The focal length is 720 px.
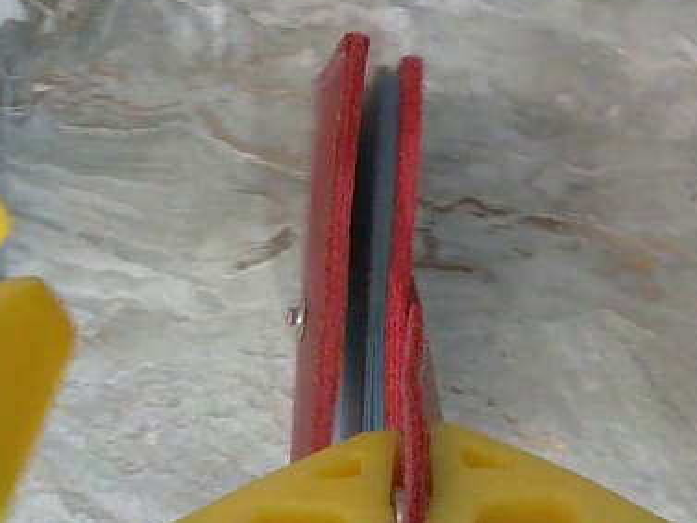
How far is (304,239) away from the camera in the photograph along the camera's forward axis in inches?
8.01

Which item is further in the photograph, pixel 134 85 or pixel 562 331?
pixel 134 85

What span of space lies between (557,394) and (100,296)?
0.516 ft

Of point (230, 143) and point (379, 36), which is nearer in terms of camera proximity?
point (379, 36)

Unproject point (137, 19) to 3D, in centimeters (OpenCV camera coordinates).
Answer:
(-6.8, -7.8, 23.1)

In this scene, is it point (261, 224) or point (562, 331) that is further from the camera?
point (261, 224)

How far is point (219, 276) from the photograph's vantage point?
0.728ft

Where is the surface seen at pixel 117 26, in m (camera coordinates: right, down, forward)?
(-0.076, -0.077, 0.237)

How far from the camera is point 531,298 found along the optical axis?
0.555 ft

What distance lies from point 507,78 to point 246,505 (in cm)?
12.3

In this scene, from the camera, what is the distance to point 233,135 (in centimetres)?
21.4

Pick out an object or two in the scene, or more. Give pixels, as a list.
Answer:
- card holder (344, 231)

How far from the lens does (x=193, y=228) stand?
226mm

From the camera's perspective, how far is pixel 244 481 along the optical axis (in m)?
0.223

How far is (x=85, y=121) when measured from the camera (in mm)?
249

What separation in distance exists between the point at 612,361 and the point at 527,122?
58mm

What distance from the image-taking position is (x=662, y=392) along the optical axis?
15.5cm

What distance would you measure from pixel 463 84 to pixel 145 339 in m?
0.135
